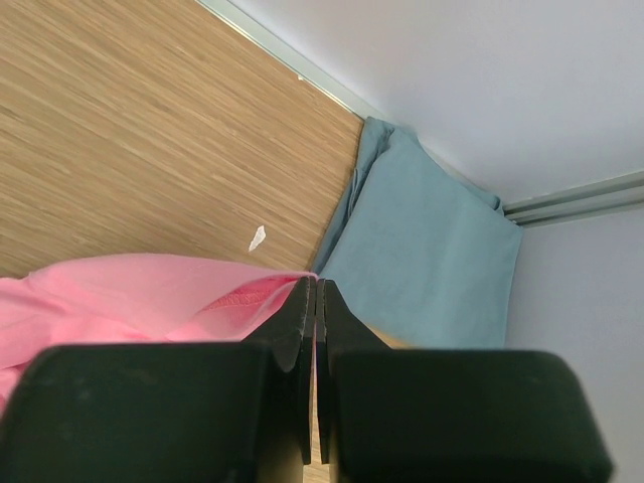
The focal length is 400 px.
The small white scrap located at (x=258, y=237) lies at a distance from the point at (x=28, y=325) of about 7.8 in.
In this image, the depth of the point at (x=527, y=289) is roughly 20.2 in.
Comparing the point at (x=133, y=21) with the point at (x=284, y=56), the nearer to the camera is the point at (x=133, y=21).
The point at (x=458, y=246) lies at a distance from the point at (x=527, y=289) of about 5.0 in.
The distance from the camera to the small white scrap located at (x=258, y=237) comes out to 15.5 in.
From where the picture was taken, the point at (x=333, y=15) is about 15.5 in away.
